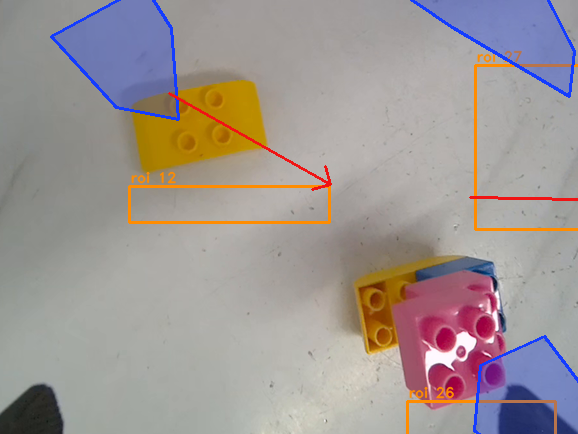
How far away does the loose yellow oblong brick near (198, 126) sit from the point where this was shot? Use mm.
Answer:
about 196 mm
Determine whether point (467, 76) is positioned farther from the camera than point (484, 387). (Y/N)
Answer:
Y
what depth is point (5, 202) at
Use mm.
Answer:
about 193 mm
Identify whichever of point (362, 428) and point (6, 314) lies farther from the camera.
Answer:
point (362, 428)
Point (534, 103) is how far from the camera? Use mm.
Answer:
about 256 mm
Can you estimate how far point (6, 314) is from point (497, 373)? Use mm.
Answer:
about 204 mm
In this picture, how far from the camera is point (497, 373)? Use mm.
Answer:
about 170 mm
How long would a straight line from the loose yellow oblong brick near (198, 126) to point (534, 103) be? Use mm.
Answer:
about 196 mm
